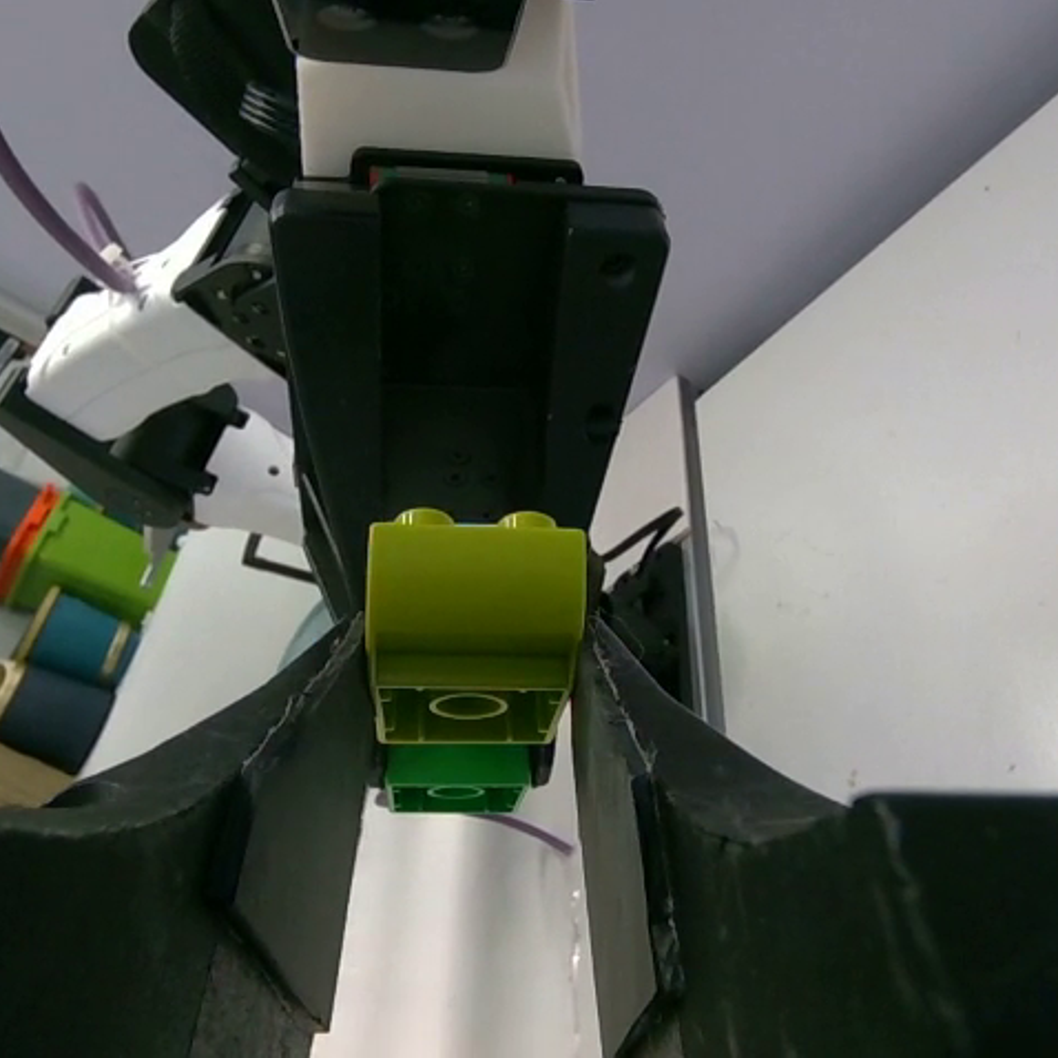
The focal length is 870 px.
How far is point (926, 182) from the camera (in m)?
0.655
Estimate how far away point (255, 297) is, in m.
0.296
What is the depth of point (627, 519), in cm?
76.2
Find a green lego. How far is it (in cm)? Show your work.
Pixel: (476, 609)
Opposite edges: (365, 626), (582, 631)
Apparent size = √((582 - 365)² + (631 - 626)²) = 217 px
True size ≈ 3.3 cm
Depth = focal length · true size / apparent size = 870 · 3.3 / 217 = 13.2 cm
